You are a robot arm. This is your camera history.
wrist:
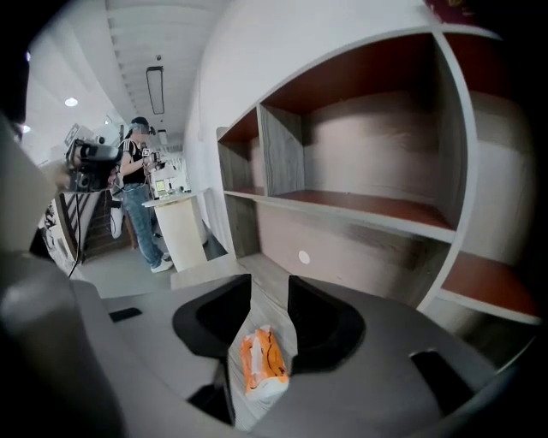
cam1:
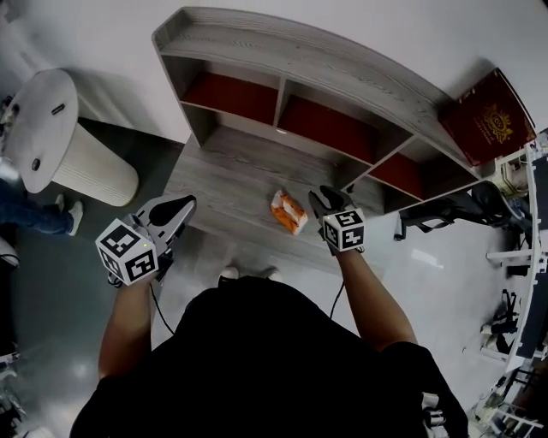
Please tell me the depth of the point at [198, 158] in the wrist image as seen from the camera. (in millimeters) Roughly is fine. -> 1601 mm or so.
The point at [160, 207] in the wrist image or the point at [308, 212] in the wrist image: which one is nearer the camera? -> The point at [308, 212] in the wrist image is closer to the camera.
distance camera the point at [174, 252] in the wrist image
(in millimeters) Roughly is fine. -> Close to 857 mm.
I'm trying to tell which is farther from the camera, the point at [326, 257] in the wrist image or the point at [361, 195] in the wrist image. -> The point at [326, 257] in the wrist image, it's more distant.
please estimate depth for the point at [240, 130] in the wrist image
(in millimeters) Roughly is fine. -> 377 mm or so.
